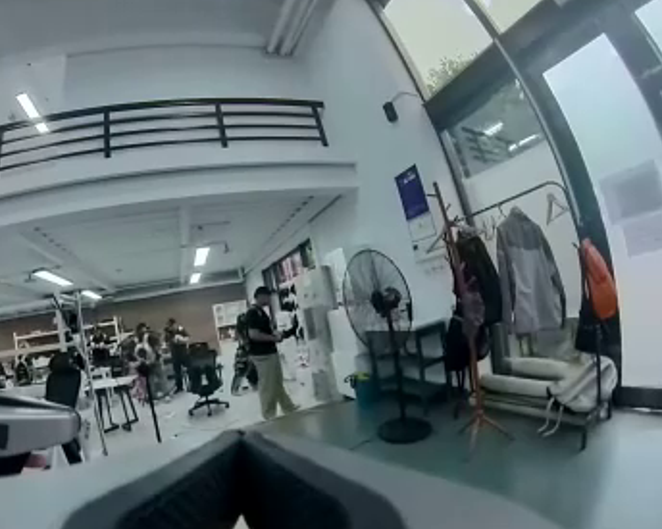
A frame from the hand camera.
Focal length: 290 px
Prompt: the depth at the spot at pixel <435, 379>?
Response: ~261cm

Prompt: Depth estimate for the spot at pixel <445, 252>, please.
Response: ~253cm

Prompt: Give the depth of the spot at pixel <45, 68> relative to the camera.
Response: ~216cm

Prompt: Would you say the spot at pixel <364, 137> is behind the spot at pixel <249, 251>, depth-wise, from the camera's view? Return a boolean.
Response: false

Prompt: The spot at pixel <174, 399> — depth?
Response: ~409cm

